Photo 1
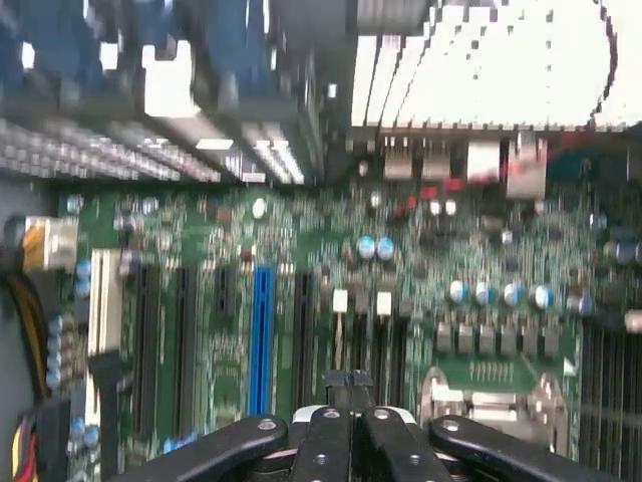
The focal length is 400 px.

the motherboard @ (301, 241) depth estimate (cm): 20
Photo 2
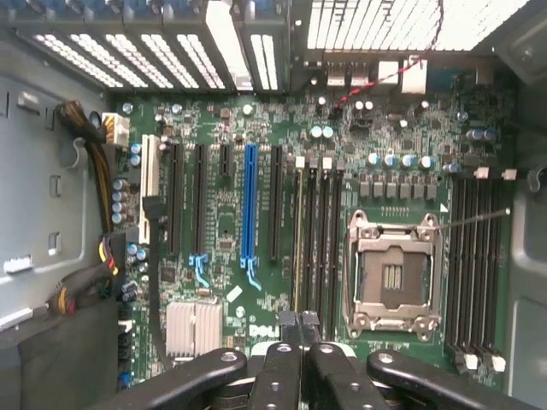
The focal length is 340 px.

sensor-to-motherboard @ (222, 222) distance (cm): 28
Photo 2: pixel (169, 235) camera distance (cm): 27
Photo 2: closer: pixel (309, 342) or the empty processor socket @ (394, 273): pixel (309, 342)
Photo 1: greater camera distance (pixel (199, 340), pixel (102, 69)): pixel (199, 340)
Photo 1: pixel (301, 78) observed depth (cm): 10
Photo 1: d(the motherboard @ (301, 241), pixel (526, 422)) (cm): 14
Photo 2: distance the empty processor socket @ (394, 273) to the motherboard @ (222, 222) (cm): 14
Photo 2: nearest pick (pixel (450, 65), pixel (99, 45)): pixel (99, 45)
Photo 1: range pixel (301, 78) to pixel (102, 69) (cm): 5
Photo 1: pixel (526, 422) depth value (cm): 19
